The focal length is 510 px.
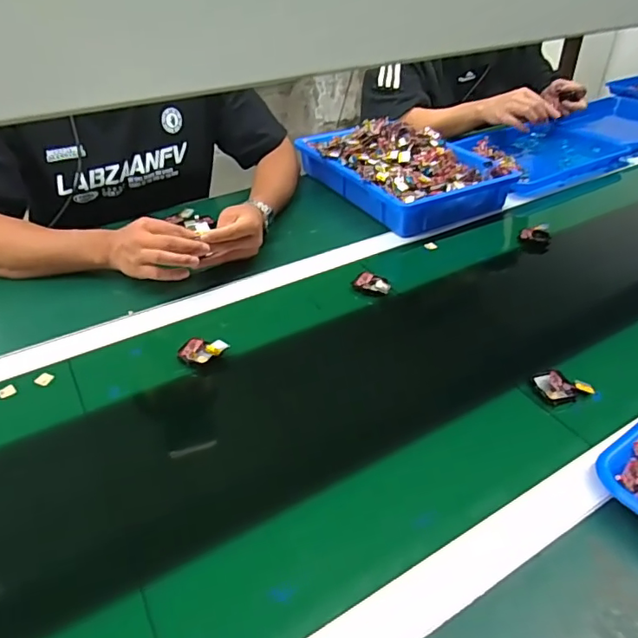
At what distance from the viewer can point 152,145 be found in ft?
2.717

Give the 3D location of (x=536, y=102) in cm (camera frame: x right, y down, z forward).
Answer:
(42.5, -42.4, 99.7)

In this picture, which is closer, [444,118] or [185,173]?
[185,173]

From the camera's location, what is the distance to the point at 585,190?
3.397 feet

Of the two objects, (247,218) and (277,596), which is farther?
(247,218)

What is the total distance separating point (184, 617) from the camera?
37.2cm

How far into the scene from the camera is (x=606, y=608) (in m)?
0.373

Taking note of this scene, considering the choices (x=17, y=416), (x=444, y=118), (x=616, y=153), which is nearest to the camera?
(x=17, y=416)

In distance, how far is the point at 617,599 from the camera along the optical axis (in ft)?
1.237

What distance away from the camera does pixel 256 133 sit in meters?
0.904

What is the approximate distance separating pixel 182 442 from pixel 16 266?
0.475 meters

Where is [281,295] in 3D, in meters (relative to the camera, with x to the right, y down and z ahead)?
(-0.051, -0.032, 0.686)

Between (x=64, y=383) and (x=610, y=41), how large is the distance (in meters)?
2.326

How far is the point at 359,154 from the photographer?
902 millimetres

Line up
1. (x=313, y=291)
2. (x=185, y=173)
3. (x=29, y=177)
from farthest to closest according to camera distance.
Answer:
(x=185, y=173), (x=29, y=177), (x=313, y=291)

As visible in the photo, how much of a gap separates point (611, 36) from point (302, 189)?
5.808 feet

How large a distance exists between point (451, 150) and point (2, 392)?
2.632 ft

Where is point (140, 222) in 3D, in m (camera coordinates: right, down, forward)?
(-0.228, -0.124, 0.652)

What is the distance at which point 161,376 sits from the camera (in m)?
0.566

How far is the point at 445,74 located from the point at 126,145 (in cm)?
83.5

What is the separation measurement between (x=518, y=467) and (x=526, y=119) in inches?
31.66

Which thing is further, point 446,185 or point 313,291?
point 446,185

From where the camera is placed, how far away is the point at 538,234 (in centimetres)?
80.5
